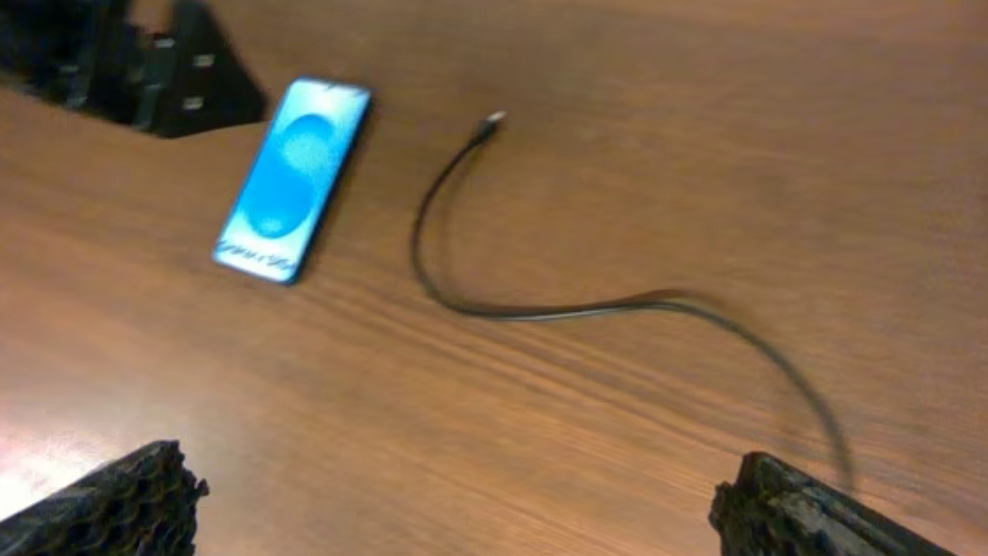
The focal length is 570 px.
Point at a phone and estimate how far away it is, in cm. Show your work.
Location: (267, 235)
Edge pixels: (252, 273), (331, 82)
Size in pixels = √((331 - 252)² + (273 - 82)²) = 207 px
Real size ≈ 15.8 cm
Depth = focal length × real size / size in pixels = 570 × 15.8 / 207 = 43.5 cm
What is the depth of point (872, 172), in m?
0.335
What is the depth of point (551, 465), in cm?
33.1
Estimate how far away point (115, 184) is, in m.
0.481
